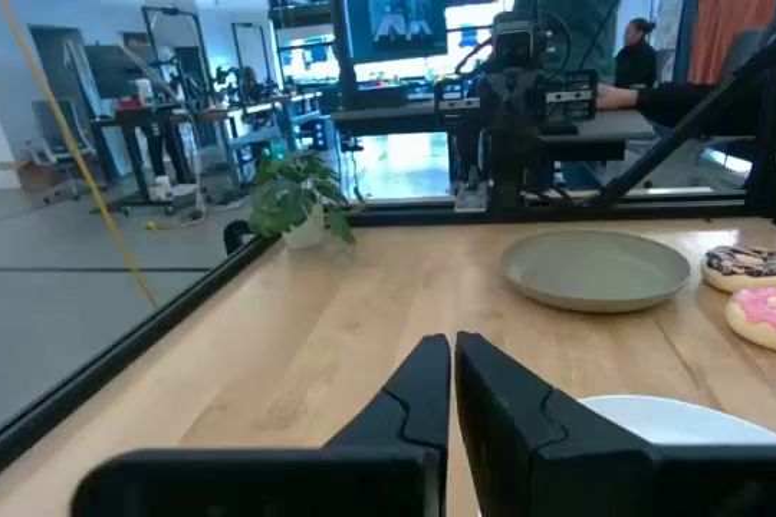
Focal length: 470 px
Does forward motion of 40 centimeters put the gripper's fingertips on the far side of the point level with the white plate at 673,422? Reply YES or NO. YES
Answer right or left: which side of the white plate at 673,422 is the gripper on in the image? Left
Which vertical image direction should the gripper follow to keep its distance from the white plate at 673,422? Up
